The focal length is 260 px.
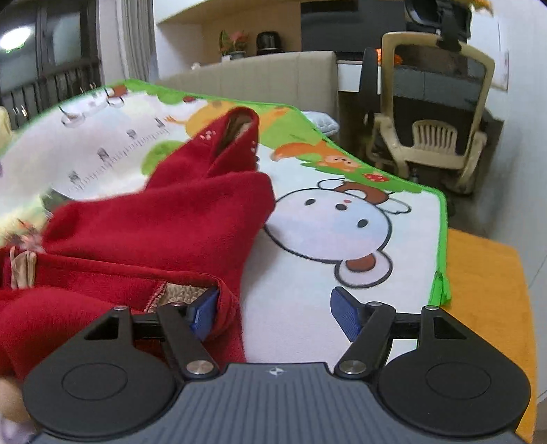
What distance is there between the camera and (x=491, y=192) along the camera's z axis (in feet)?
3.289

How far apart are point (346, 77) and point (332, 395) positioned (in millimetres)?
1404

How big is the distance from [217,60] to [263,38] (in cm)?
51.2

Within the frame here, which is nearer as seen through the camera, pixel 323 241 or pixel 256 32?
pixel 323 241

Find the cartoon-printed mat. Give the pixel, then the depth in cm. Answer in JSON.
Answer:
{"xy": [342, 221], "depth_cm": 32.0}

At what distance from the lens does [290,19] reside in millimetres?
1430

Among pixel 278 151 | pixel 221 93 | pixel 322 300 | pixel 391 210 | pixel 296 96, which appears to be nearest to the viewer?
pixel 322 300

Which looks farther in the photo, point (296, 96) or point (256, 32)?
point (256, 32)

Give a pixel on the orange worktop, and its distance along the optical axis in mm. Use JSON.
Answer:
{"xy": [488, 280], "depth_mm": 208}

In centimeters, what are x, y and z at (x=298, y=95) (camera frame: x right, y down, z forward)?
(13.1, -66.7, 124.7)

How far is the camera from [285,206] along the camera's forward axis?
365 mm

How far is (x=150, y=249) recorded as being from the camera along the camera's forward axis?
0.680 ft

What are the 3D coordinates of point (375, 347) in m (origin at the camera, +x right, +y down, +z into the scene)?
(0.029, 0.035, 0.063)

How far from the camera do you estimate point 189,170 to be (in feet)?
1.262

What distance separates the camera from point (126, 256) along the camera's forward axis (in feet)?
0.662

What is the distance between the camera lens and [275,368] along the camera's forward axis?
5.5cm

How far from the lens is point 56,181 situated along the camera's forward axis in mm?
475

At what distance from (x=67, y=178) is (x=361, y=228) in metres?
0.664

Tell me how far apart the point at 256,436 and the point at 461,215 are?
5.053 ft
